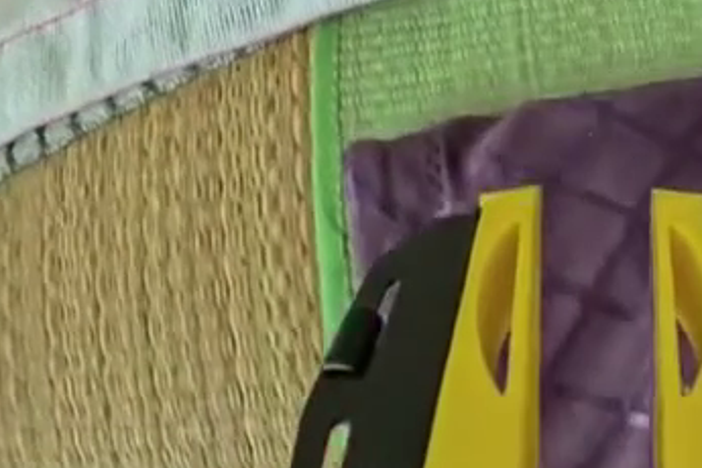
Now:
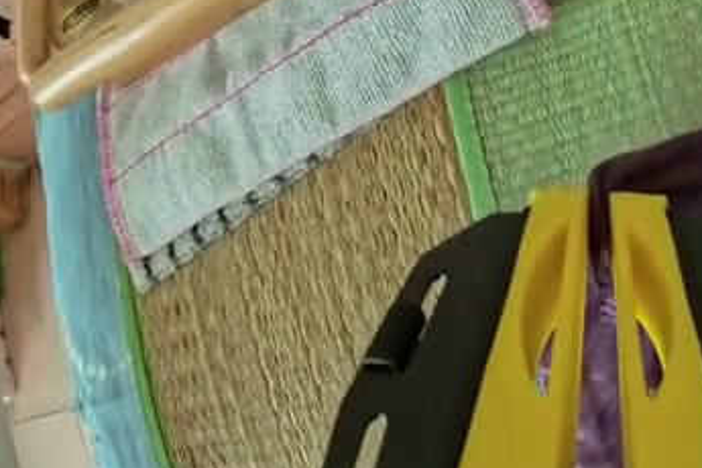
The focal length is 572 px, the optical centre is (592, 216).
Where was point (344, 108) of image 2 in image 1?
[199, 33]
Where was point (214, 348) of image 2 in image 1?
[0, 290]
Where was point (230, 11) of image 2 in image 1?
out of view
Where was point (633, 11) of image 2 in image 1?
out of view
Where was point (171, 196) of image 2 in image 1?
out of view
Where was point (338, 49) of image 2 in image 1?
out of view
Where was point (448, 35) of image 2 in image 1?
out of view
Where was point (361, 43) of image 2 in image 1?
out of view
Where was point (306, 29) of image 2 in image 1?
out of view
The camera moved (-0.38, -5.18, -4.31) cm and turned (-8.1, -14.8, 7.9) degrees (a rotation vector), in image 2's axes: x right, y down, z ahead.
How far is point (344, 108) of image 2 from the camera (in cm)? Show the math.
Match in image 1: (199, 33)
Lens distortion: too large to triangulate
Estimated depth ≈ 36.6 cm
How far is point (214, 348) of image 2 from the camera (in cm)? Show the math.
Match in image 1: (0, 290)
Lens distortion: too large to triangulate
Estimated depth ≈ 39.8 cm
